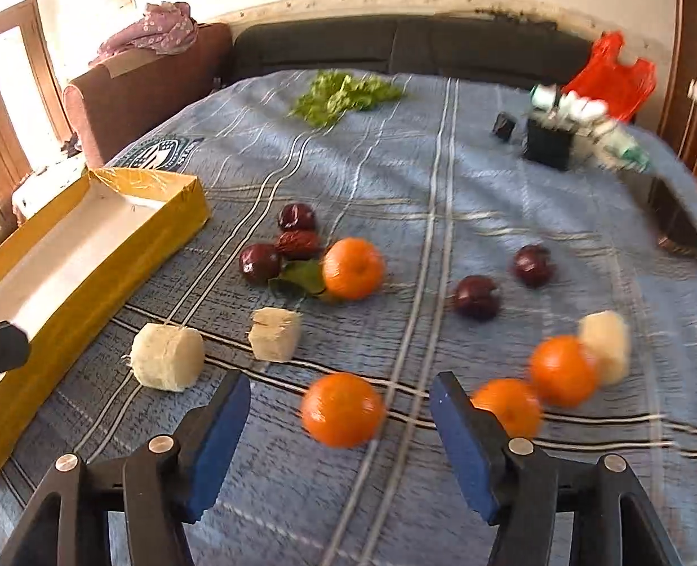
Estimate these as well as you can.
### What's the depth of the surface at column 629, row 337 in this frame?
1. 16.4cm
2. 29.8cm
1. 16.4cm

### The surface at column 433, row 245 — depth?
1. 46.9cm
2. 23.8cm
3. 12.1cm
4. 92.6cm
2. 23.8cm

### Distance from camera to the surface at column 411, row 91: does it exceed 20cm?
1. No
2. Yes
2. Yes

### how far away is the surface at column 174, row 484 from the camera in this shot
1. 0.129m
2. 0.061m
2. 0.061m

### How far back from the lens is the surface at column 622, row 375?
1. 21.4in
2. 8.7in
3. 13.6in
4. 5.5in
4. 5.5in

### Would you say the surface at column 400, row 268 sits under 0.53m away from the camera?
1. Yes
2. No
1. Yes

